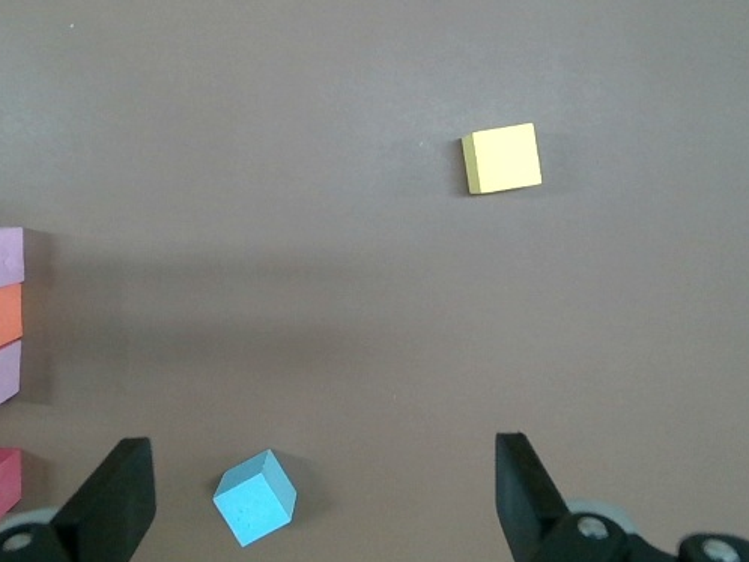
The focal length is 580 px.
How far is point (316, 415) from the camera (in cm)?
64.1
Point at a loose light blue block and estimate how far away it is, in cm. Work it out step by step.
Pixel: (256, 496)
Edges: (222, 516), (288, 480)
Apparent span = √((288 - 222)² + (516 - 480)²) = 75 px
True span ≈ 7.6 cm
Depth = focal length × true span / apparent span = 580 × 7.6 / 75 = 58.8 cm
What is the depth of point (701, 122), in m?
0.606
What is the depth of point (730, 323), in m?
0.624
